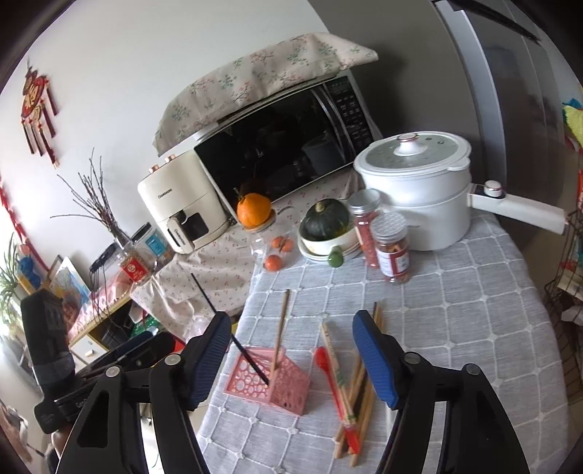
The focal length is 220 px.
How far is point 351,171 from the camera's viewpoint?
61.9 cm

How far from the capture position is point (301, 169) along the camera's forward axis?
56.4cm

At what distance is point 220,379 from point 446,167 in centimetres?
53.5

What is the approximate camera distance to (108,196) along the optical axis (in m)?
0.728

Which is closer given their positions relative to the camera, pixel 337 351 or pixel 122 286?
pixel 337 351

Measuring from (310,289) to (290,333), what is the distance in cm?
10.5

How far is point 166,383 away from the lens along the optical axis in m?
0.061

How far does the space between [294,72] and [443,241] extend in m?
0.490

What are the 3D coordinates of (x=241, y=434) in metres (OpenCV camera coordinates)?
(-0.083, 0.287, 0.271)

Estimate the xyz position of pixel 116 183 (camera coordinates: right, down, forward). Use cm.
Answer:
(-76.9, -31.6, 71.6)

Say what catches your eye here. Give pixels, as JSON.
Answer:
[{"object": "wooden chopstick", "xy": [281, 327]}]

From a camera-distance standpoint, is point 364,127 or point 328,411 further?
point 364,127

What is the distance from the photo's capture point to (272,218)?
0.505m

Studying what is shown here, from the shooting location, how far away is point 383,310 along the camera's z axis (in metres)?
0.345

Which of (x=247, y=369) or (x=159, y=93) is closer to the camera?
(x=247, y=369)

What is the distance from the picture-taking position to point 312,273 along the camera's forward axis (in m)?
0.494

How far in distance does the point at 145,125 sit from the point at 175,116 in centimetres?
44.4

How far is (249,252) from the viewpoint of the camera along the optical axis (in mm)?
699
